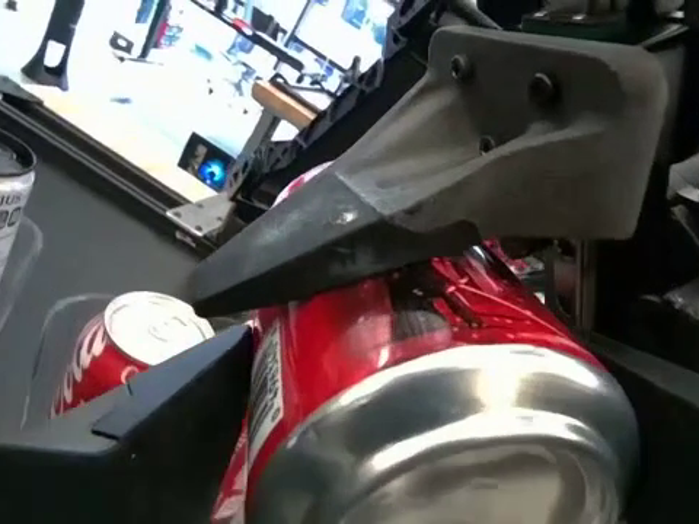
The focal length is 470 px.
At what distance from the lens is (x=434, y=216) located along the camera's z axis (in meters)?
0.081

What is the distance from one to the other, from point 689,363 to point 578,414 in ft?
0.208

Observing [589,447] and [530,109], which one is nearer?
[589,447]

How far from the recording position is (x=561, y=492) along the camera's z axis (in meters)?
0.065

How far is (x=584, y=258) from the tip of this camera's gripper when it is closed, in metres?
0.051

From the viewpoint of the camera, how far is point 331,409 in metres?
0.062

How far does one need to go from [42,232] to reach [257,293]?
1.617 feet

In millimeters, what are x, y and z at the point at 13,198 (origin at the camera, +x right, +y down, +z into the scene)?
(-166, -31, 236)

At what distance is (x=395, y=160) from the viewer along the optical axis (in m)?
0.098

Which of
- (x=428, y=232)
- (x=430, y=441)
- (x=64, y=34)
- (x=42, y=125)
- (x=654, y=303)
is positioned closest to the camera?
(x=430, y=441)

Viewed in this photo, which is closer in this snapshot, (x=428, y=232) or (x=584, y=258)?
(x=428, y=232)

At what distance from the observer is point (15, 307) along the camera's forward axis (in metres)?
0.385

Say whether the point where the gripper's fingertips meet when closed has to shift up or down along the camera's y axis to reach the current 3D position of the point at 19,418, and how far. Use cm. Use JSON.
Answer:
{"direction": "down", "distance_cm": 8.3}

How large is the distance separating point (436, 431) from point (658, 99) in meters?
0.062

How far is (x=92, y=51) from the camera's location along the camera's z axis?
334.0cm

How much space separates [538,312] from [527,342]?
0.46 inches

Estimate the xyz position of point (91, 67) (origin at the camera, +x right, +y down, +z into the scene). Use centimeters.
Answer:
(-177.2, -133.5, 326.6)

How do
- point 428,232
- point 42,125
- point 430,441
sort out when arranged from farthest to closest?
point 42,125 > point 428,232 > point 430,441

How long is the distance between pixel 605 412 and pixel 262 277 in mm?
59

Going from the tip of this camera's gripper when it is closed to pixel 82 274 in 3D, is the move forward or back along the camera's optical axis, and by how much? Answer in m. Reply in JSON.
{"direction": "forward", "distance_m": 0.353}

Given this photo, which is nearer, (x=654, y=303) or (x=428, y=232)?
(x=428, y=232)

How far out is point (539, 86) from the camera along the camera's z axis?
3.36 inches

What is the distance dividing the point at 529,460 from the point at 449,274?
1.27 inches

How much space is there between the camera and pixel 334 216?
85 mm

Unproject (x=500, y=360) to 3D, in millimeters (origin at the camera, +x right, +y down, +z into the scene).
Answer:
(21, 13, 64)

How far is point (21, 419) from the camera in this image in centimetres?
31.0

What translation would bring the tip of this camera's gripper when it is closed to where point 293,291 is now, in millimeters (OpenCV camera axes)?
(-23, -14, -23)
